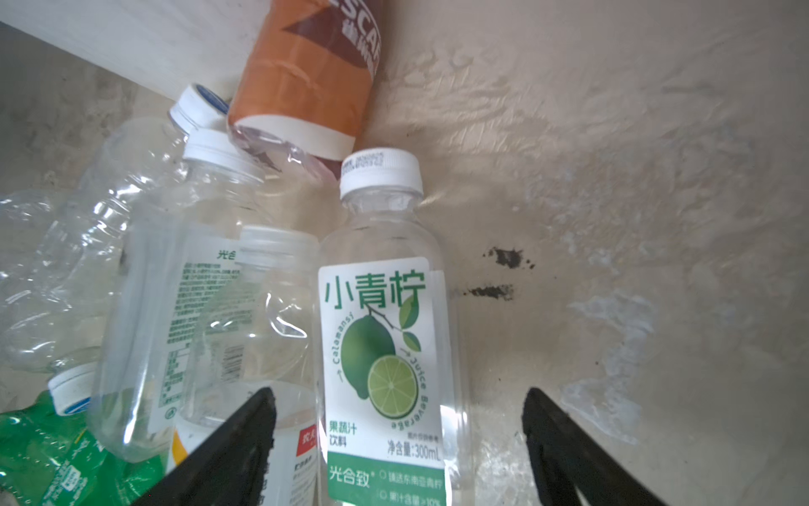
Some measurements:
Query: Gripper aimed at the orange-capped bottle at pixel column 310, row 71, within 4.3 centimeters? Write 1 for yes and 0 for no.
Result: 0
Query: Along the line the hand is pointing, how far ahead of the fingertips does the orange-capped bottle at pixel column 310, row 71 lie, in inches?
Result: 3.1 inches
